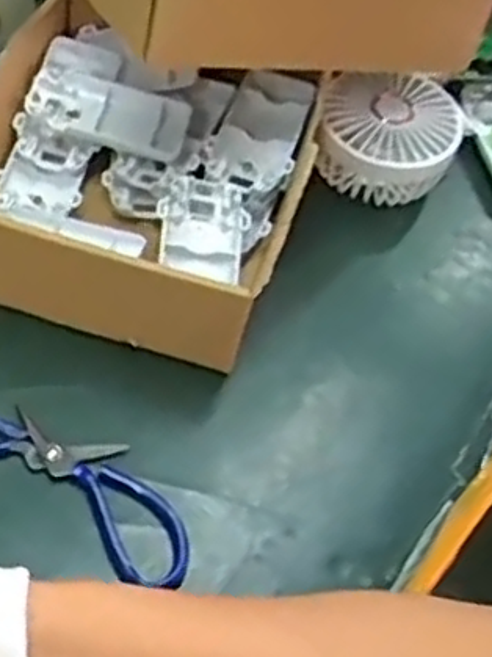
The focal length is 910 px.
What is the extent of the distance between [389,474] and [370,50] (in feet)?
0.87

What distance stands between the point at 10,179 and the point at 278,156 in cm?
15.9

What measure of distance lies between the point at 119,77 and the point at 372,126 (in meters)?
0.16

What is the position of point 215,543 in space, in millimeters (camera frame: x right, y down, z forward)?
(-15, 108, 449)

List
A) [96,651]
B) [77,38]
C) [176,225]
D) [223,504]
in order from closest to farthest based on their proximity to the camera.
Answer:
[96,651] < [223,504] < [176,225] < [77,38]

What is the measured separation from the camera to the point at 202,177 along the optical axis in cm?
55.0

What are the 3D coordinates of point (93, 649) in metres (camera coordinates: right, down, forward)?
(-0.059, 0.125, 0.338)

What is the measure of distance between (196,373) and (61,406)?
0.08 metres

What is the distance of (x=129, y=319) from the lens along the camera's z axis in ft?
1.61

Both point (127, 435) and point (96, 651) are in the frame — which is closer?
point (96, 651)

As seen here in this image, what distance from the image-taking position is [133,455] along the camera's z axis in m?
0.47

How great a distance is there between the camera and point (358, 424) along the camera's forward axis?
1.645 feet

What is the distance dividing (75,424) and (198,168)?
173mm

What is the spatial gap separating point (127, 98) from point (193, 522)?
264 mm

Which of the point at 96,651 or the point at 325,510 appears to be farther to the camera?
the point at 325,510

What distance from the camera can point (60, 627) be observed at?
0.34 metres

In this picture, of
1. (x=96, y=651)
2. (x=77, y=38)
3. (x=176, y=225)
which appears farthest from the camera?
(x=77, y=38)

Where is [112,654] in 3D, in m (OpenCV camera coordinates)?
(-0.052, 0.127, 0.340)

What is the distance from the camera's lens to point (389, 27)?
575 millimetres

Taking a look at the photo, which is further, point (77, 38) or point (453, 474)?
point (77, 38)

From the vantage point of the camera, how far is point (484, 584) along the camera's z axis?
1211 mm

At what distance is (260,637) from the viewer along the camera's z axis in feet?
1.20

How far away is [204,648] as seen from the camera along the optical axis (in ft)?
1.17
